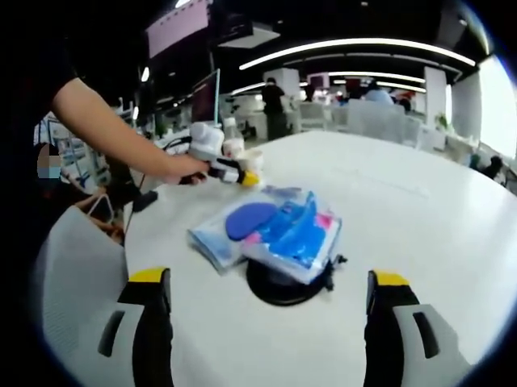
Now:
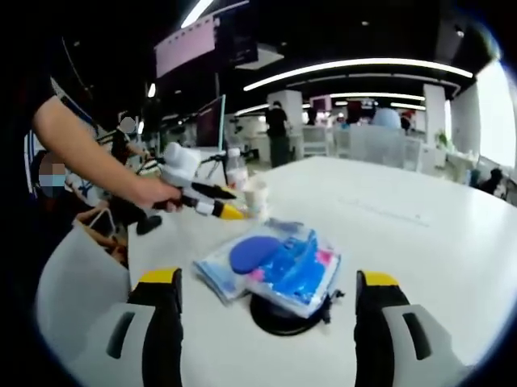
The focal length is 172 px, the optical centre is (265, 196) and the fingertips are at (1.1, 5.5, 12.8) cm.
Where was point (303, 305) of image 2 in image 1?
[304, 269]
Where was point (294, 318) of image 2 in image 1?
[294, 285]
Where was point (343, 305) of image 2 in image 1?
[346, 271]
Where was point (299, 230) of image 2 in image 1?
[297, 194]
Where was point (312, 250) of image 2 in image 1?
[311, 213]
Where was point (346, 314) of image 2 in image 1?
[350, 281]
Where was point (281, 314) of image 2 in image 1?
[280, 281]
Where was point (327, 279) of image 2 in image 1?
[328, 243]
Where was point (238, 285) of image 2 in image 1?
[234, 252]
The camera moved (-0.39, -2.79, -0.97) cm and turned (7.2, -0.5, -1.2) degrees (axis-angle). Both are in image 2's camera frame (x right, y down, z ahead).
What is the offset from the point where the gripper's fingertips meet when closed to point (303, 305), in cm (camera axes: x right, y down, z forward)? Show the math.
Same point in image 1: (304, 269)
Lens distortion: too large to triangulate
Estimated depth: about 16.9 cm
Right of the camera: about 4.5 cm
Down from the camera: about 12.9 cm
From the fingertips = (right, down, depth) - fingertips = (4.5, 12.9, 16.9) - (1.1, 5.5, 12.8) = (3.4, 7.4, 4.1) cm
Between the fingers? no
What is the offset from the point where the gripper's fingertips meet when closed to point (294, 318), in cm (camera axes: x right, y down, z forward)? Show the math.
Same point in image 1: (294, 285)
Lens distortion: too large to triangulate
Estimated depth: about 17.9 cm
Right of the camera: about 3.7 cm
Down from the camera: about 16.0 cm
From the fingertips = (right, down, depth) - fingertips = (3.7, 16.0, 17.9) - (1.1, 5.5, 12.8) = (2.6, 10.5, 5.1) cm
Between the fingers? no
